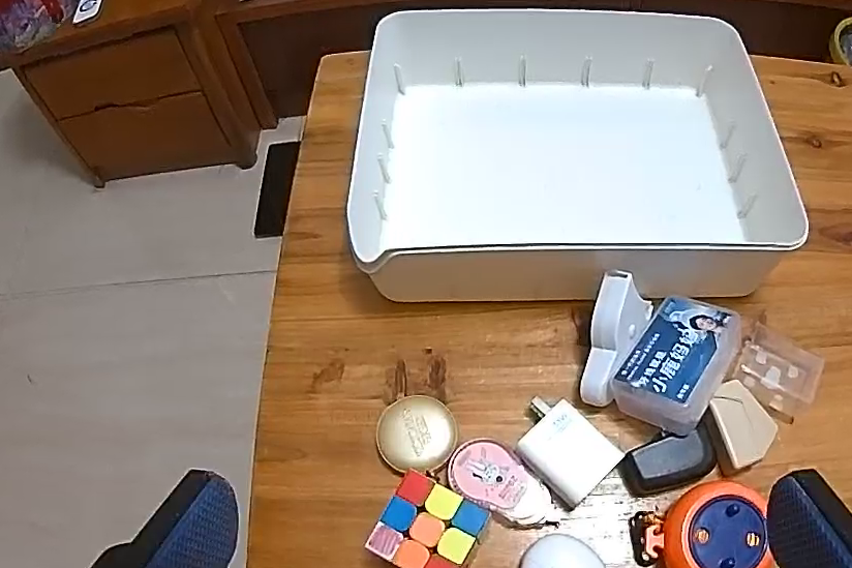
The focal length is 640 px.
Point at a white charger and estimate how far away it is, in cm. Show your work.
Position in the image: (570, 449)
Edge pixels: (539, 423), (599, 483)
Size in pixels = √((599 - 539)² + (483 - 423)²) = 85 px
Real size ≈ 5.3 cm
Distance from the camera = focal length · real size / size in pixels = 640 · 5.3 / 85 = 39.9 cm
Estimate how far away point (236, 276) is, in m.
1.23
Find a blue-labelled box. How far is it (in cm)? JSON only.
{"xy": [676, 364], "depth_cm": 39.0}
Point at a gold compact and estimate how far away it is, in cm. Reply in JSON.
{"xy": [415, 431], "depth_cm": 40.2}
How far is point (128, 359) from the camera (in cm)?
114.3
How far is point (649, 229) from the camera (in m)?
0.49
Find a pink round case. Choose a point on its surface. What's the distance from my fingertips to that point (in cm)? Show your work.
Where the fingertips would meet: at (494, 460), depth ≈ 13.1 cm
Pink round case: at (487, 473), depth ≈ 38.9 cm
Forward = object depth - fingertip depth = 38.9 - 13.1 = 25.8 cm
Right of the fingertips ≈ -0.5 cm
Down from the fingertips ≈ 7.7 cm
Straight-line distance = √(forward² + right² + down²) = √(25.8² + (-0.5)² + 7.7²) = 26.9 cm
